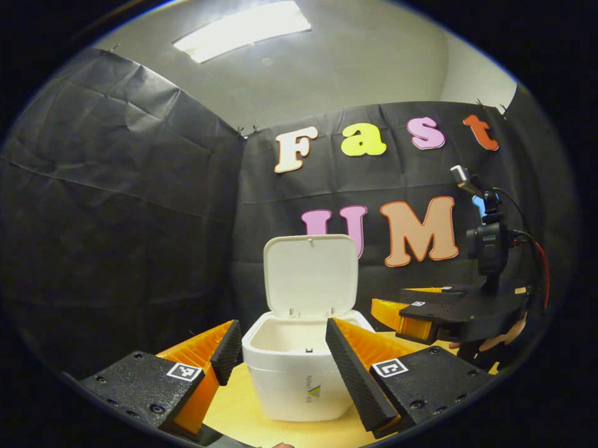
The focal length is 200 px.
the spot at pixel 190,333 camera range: 64.6 cm.
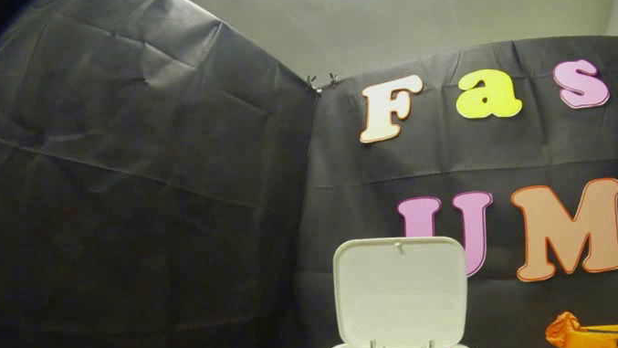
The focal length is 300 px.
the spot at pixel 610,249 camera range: 44.6 cm.
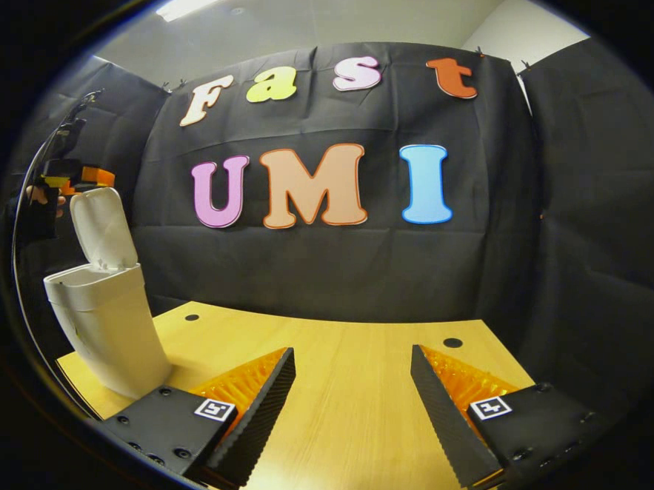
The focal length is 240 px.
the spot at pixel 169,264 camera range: 95.6 cm.
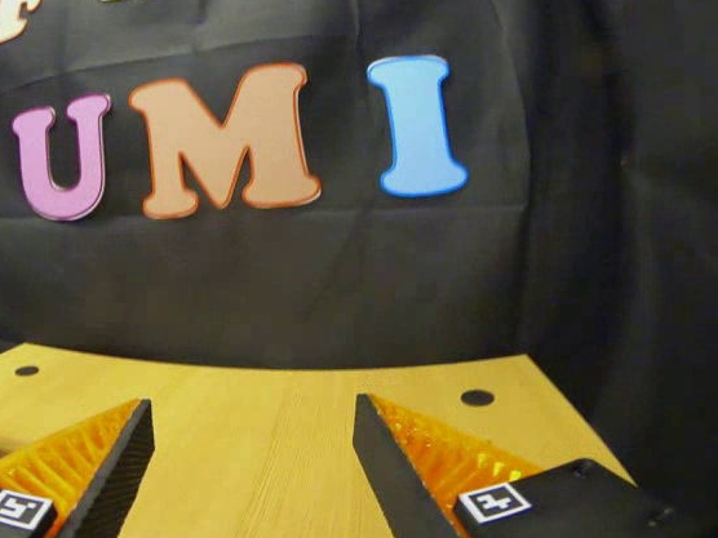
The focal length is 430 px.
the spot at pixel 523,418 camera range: 56.6 cm.
